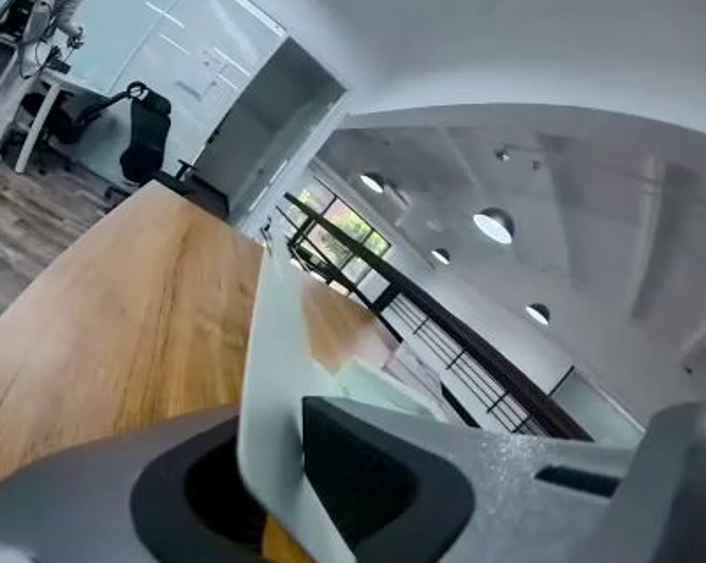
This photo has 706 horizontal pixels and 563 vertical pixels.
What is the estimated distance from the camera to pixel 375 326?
3.349ft

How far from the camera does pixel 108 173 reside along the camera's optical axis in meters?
1.776

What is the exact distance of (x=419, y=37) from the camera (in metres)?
2.482

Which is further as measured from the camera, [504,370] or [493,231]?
[493,231]

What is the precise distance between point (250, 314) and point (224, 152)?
216.02 inches

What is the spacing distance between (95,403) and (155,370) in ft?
0.218

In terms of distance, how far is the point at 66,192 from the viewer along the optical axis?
1.153 meters

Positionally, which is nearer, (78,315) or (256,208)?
(78,315)

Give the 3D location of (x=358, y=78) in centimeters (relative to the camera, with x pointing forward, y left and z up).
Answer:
(249.9, -15.1, 223.1)

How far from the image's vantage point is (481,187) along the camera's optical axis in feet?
15.268

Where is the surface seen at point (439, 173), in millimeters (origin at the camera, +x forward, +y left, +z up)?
(5223, -1823, 2181)

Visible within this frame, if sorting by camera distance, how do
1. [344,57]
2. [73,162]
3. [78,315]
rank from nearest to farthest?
1. [78,315]
2. [73,162]
3. [344,57]

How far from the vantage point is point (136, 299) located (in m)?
0.229

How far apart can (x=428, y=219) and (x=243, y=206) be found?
168.59 inches

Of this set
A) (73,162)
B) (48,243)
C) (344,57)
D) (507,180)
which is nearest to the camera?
(48,243)

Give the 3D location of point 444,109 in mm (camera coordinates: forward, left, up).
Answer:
(1673, -692, 1188)

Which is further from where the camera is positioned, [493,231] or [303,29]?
[493,231]

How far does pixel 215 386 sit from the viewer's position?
9.07 inches

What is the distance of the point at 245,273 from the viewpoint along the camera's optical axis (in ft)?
1.719

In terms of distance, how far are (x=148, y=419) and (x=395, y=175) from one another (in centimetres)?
664.4

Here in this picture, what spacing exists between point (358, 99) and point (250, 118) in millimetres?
3028

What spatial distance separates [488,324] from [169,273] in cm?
714.9

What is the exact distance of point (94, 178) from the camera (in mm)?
1623
